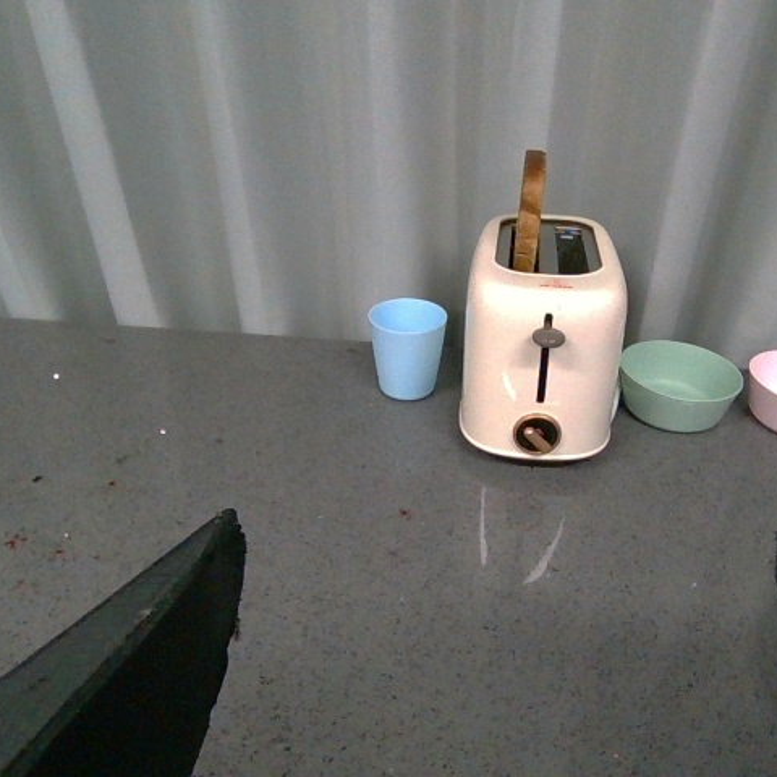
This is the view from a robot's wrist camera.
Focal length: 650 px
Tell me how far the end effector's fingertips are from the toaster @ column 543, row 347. 378 millimetres
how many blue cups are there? just one
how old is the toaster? i can't tell its age from a photo.
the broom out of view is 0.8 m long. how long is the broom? 0.8 m
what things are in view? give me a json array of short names ["toaster", "slice of bread", "blue cup", "green bowl", "pink dish", "grey curtain", "grey speckled surface", "dark gripper finger"]
